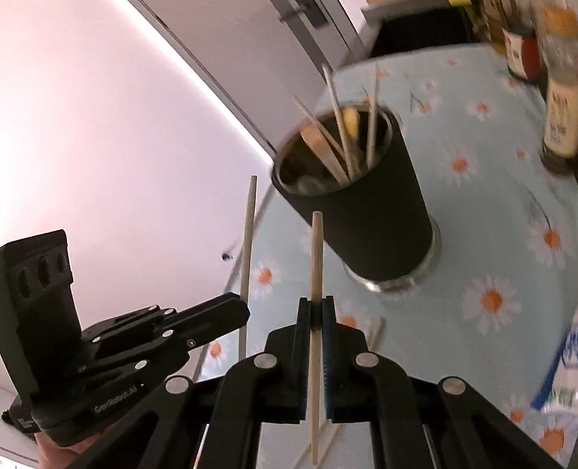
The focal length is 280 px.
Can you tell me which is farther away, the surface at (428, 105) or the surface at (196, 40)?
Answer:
The surface at (196, 40).
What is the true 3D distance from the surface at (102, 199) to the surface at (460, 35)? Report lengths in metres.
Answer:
About 1.639 m.
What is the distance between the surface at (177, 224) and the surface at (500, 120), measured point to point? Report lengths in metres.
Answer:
About 1.496 m.
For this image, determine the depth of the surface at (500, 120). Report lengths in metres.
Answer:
About 0.297 m.
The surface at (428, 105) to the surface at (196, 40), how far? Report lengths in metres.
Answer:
About 1.349 m.
